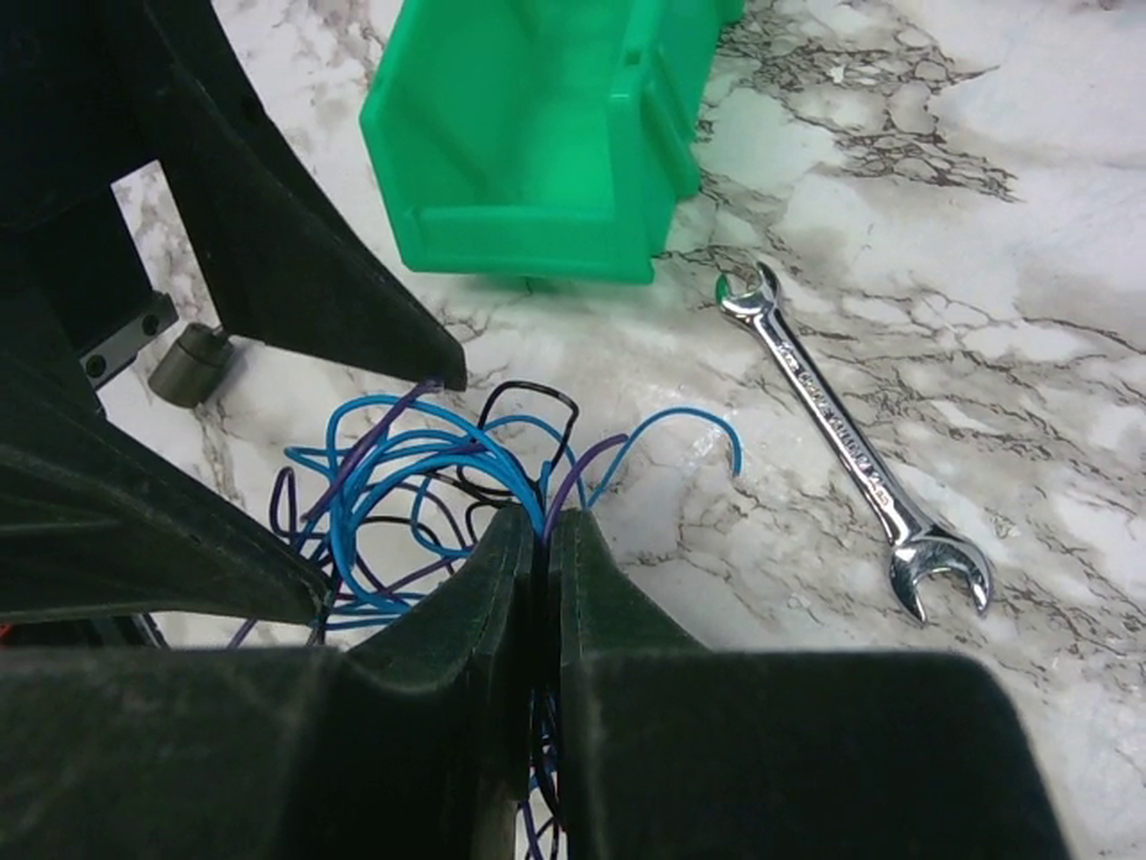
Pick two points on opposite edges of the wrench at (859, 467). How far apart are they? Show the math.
Physical span ≈ 13.2 cm
Opposite edges: (720, 280), (937, 572)
Span in the image = √((937 − 720)² + (572 − 280)²) = 364 px
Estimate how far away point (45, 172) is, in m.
0.147
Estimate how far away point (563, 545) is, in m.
0.117
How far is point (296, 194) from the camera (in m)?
0.167
